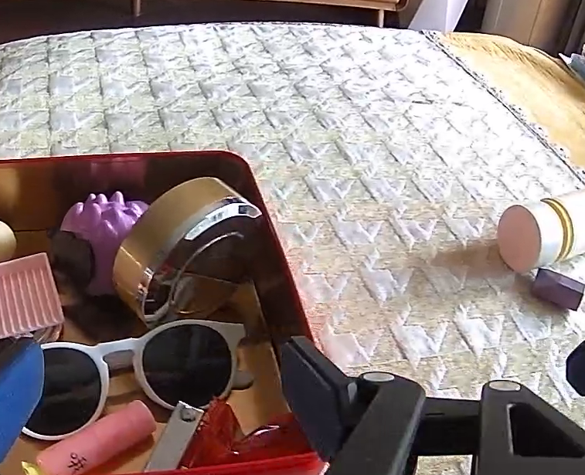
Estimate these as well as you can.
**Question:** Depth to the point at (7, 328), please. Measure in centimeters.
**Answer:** 23.9

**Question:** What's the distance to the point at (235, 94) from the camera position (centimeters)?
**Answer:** 48.6

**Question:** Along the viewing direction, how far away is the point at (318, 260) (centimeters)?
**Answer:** 35.7

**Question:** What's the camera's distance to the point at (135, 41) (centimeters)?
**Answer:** 51.0

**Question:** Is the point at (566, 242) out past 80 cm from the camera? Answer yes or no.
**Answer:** no

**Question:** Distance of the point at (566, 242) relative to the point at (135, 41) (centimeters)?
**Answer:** 41.0

